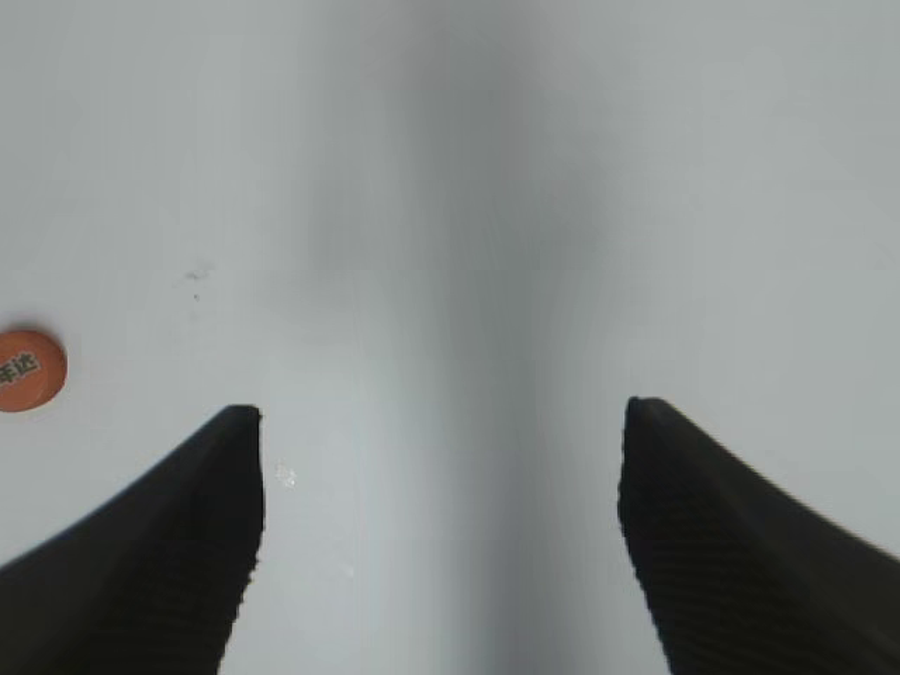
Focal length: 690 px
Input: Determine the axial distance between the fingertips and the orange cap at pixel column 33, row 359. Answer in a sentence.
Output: The fingertips would draw even with the orange cap at pixel column 33, row 359 after a forward move of 0.123 m.
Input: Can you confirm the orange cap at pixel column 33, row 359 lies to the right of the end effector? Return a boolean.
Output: false
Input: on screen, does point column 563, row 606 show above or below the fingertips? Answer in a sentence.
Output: In the image, point column 563, row 606 is below the fingertips.
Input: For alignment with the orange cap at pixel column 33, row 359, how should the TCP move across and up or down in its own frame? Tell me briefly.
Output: Go 0.145 m to the left and 0.045 m down.
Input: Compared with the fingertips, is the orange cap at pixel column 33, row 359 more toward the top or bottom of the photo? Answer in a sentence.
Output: The orange cap at pixel column 33, row 359 is closer to the top edge than the fingertips.
